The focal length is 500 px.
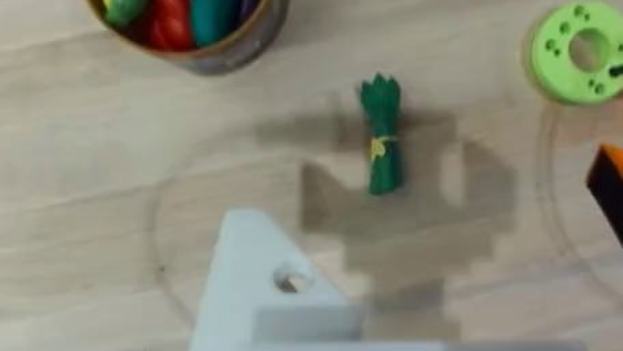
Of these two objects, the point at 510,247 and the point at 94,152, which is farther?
the point at 94,152

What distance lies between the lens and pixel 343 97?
1.553 ft

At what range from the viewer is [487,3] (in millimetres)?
480

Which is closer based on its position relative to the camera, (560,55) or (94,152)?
(560,55)

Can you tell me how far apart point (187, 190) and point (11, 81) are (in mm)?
198

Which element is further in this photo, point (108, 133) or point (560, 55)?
point (108, 133)

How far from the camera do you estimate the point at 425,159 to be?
1.506 feet

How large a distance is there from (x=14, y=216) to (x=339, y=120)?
0.30 meters

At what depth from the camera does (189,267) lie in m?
0.46

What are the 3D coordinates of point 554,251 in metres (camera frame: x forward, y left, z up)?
(0.439, -0.222, -0.070)

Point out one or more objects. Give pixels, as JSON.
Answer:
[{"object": "bare white holder", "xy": [258, 297]}]

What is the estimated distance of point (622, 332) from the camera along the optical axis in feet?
1.39

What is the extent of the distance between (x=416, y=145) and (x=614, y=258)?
20.9 cm

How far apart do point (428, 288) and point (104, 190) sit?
307mm

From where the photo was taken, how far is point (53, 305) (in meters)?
0.46

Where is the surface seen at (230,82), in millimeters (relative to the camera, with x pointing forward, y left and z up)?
(481, 76, 88)

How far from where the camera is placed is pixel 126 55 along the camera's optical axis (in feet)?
1.61

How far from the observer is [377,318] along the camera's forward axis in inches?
17.23
